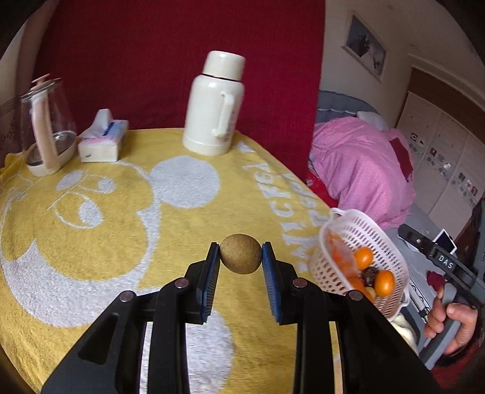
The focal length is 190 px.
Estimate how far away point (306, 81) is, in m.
1.00
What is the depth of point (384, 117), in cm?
210.8
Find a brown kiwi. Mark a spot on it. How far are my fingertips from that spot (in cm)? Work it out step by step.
Where the fingertips would meet: pixel (240, 248), depth ~ 13.1 cm
Brown kiwi: pixel (240, 254), depth ~ 11.3 cm
Forward = object depth - fingertip depth = 11.3 - 13.1 = -1.8 cm
Right of the fingertips ~ 0.0 cm
Down from the fingertips ~ -0.1 cm
Distance = sqrt(forward**2 + right**2 + down**2) = sqrt((-1.8)**2 + 0.0**2 + (-0.1)**2) = 1.8 cm
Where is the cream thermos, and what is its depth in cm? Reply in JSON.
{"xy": [215, 103], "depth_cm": 35.4}
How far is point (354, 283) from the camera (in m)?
0.18
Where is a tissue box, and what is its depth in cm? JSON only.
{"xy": [103, 139], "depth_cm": 28.9}
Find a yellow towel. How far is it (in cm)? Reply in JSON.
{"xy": [127, 230], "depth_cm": 22.0}
